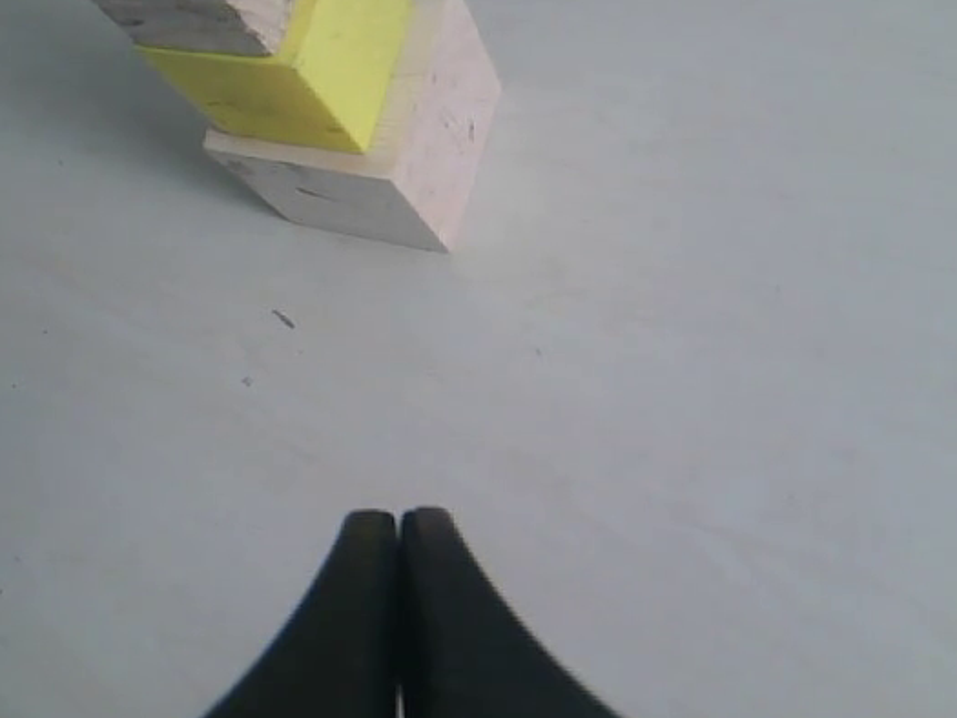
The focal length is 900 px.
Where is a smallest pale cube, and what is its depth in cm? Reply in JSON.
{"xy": [400, 194], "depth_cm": 32.2}
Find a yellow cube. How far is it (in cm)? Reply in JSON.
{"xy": [314, 93], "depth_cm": 27.6}
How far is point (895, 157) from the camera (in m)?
0.329
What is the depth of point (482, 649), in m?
0.082
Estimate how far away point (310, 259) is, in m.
0.404
